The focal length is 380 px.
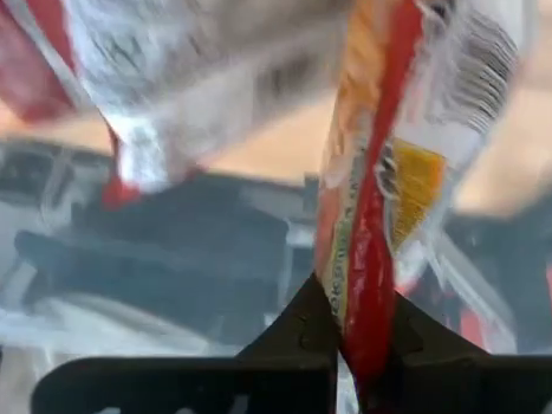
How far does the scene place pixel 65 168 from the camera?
376 millimetres

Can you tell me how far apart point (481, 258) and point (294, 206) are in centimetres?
17.4

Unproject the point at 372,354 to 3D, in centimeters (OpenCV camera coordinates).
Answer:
(1.8, 2.7, 6.9)

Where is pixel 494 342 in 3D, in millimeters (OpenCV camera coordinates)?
(172, 107, 286)

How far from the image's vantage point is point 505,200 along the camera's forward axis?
0.997ft

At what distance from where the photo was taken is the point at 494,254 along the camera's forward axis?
1.014 ft

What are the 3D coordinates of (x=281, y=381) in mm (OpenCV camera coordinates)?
(1, 16, 35)

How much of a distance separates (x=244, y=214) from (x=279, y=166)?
7.5cm

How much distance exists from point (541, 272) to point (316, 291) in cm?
29.8

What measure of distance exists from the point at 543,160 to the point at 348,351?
26.0cm

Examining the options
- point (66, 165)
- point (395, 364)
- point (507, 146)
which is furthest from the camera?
point (66, 165)

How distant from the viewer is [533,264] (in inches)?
11.70

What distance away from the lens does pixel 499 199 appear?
0.304 meters

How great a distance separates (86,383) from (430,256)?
0.321 m

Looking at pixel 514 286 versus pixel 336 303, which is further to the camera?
pixel 514 286

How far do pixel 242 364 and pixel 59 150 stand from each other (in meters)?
0.397

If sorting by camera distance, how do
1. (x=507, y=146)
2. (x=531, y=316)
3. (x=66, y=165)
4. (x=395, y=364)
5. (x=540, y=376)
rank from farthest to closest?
(x=66, y=165)
(x=531, y=316)
(x=507, y=146)
(x=395, y=364)
(x=540, y=376)

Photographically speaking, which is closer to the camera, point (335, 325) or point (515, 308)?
point (335, 325)

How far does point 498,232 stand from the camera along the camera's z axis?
1.041 feet

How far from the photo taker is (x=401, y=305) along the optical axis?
0.074 meters

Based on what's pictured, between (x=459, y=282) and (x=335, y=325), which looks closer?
(x=335, y=325)

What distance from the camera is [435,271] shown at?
314mm

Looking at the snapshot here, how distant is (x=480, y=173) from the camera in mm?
278
